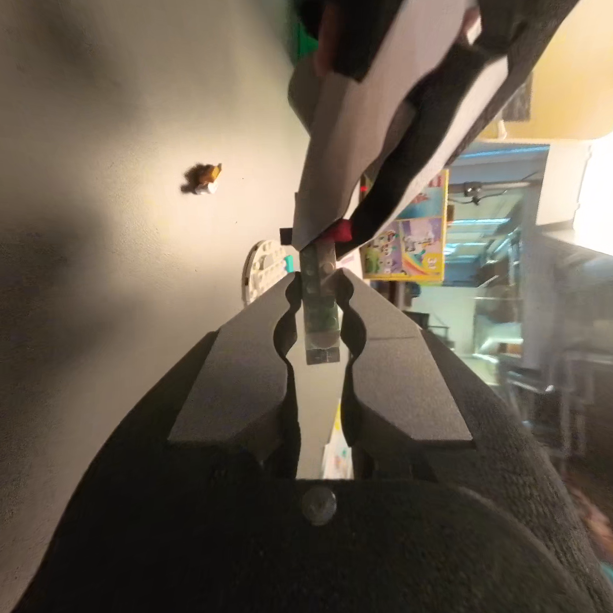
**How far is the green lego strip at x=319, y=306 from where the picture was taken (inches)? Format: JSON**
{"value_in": 5.1}

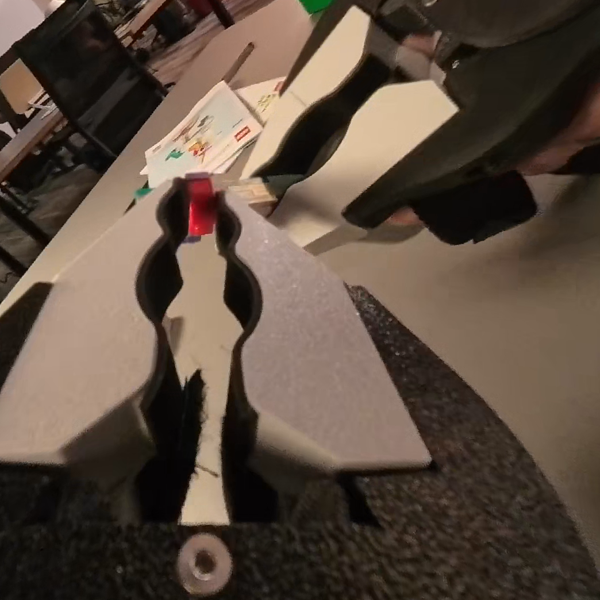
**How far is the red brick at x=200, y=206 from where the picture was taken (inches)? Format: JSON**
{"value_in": 5.2}

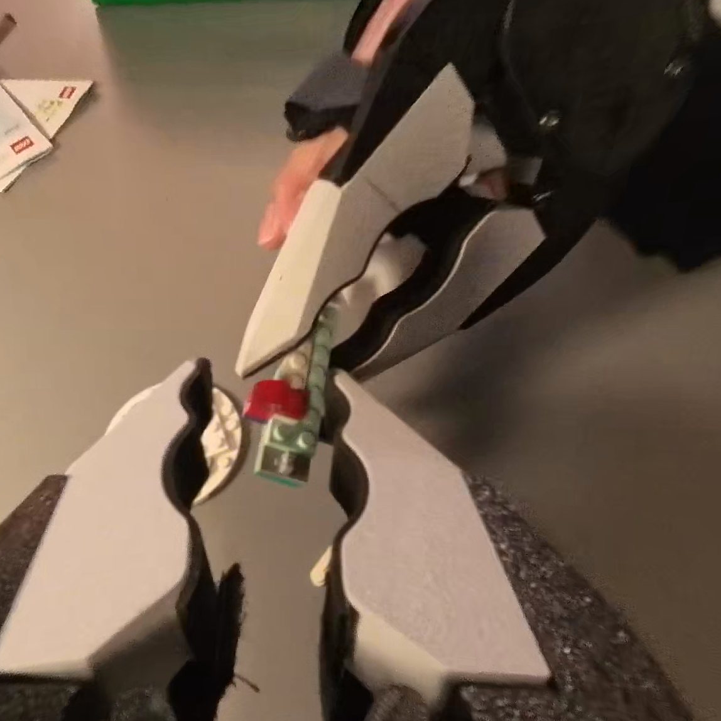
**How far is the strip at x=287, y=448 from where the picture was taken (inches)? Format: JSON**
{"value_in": 5.9}

